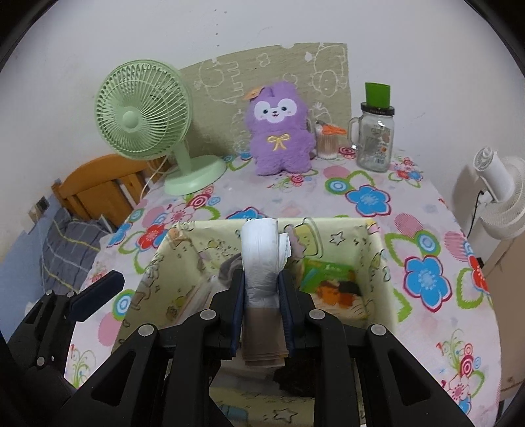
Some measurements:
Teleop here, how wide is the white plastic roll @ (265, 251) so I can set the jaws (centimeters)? My estimate is 2.8 centimeters.
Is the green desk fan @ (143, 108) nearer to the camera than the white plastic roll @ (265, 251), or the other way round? Closer: the white plastic roll
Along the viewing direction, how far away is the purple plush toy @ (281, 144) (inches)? 14.9 inches.
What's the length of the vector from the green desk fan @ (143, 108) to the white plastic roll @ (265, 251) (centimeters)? ~32.8 centimeters
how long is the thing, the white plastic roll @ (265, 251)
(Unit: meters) 0.058 meters.
